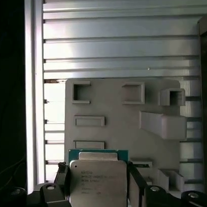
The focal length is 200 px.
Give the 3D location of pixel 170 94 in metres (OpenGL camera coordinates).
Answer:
(0.122, 0.016, -0.381)

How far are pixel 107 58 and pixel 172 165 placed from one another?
0.237 meters

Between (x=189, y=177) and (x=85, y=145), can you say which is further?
(x=189, y=177)

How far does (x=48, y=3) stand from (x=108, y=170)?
1.193 feet

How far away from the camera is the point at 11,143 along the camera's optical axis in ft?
3.854

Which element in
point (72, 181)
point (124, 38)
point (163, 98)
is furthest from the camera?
point (124, 38)

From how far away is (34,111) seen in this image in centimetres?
38.0

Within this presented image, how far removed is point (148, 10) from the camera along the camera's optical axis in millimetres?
393

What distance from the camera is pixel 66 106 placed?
14.86 inches

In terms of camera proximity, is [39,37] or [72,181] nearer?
[72,181]

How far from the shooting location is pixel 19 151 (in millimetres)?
1180

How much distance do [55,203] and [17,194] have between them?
0.86 inches

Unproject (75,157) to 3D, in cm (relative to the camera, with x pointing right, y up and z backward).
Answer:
(-2.1, -4.0, -14.6)

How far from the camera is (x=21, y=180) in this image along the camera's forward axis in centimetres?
118.5

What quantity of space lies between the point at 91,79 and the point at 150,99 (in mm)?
119

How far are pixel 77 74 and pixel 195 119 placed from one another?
24.2 cm

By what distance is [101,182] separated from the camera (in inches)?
5.66

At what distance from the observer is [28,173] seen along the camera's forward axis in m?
0.377

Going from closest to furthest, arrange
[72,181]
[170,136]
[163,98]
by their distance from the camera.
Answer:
[72,181] → [170,136] → [163,98]

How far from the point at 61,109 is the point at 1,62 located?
0.992m

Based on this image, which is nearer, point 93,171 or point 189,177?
point 93,171

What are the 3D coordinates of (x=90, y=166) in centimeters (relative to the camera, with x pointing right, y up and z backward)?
(-1.0, -4.5, -14.3)

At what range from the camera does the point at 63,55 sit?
383mm
